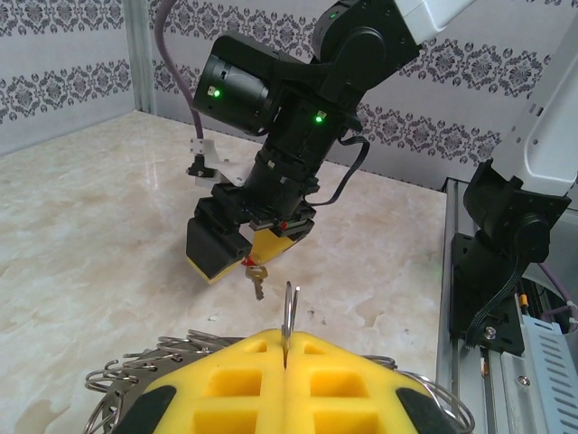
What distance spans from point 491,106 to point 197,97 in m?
0.553

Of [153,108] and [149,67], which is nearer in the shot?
[149,67]

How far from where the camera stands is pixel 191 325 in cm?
34.7

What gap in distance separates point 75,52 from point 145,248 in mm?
513

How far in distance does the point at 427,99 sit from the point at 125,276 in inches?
22.77

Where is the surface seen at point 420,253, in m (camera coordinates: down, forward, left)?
(0.046, 0.483, -0.187)

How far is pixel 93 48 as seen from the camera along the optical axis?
28.72 inches

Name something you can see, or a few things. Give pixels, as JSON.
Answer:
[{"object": "keyring", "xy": [287, 312]}]

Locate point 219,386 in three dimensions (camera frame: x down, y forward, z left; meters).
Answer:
(0.034, 0.073, 0.013)

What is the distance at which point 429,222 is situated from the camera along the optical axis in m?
0.552

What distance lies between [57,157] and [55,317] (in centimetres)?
37.4

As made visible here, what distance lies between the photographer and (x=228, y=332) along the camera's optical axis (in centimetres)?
34.4

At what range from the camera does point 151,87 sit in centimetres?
86.8

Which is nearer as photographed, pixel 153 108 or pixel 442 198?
pixel 442 198

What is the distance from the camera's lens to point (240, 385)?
2.88 inches

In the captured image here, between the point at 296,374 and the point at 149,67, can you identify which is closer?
the point at 296,374

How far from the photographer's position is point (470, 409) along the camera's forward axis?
30.4 centimetres

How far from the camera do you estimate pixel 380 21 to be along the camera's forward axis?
0.790ft
